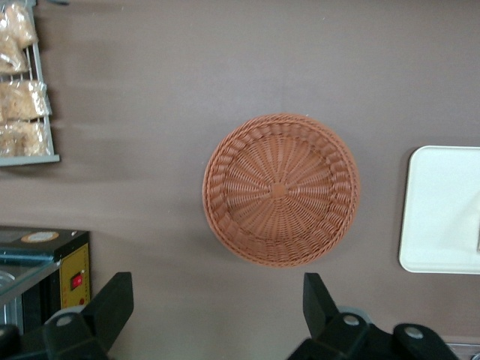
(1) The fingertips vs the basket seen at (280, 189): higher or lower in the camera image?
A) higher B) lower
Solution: B) lower
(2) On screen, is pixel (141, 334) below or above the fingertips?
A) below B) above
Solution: A) below
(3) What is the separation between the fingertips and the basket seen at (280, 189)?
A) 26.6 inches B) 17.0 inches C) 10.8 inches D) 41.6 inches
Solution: B) 17.0 inches
